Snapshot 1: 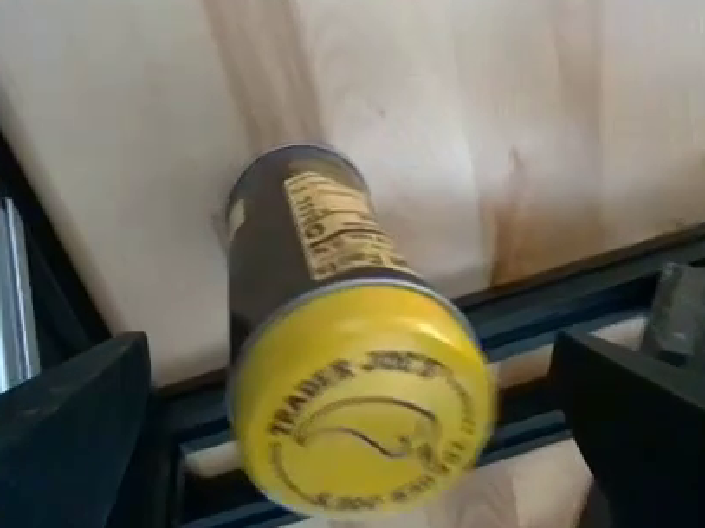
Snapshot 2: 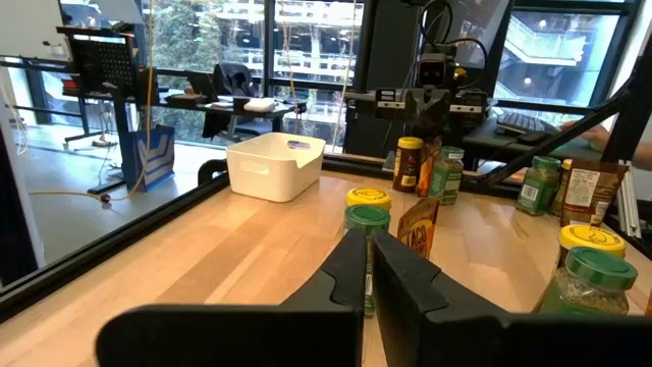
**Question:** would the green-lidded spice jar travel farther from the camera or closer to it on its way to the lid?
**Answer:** closer

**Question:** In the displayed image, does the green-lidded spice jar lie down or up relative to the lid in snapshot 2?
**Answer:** up

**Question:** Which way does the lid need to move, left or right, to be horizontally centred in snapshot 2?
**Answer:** left

